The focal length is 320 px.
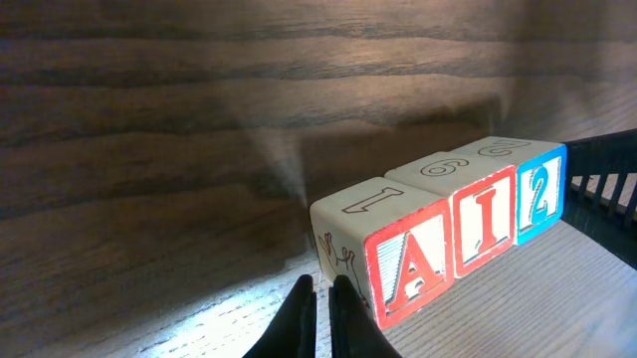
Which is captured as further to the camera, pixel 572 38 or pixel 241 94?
pixel 572 38

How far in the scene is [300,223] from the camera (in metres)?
0.103

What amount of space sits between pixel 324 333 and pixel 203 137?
8.3 cm

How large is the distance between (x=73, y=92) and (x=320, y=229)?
6.9 cm

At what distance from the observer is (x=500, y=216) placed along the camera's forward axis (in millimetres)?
103

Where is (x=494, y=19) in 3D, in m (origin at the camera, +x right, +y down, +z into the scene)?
(0.068, -0.063, 0.126)

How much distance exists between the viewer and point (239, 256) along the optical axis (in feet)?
0.313

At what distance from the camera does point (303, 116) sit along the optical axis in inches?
3.78

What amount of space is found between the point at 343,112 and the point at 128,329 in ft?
0.282

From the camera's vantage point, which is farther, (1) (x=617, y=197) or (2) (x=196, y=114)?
(1) (x=617, y=197)

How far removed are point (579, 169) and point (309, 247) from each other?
10.6 centimetres

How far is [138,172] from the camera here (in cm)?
7.8

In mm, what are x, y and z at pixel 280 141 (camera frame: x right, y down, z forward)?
(-12, -11, 94)

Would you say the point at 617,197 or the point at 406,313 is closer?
the point at 406,313

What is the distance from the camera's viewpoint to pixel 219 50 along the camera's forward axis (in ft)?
0.268

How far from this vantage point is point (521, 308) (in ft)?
0.608

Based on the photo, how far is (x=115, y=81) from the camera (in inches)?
2.85

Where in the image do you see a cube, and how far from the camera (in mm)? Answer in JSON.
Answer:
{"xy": [403, 268], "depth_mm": 85}
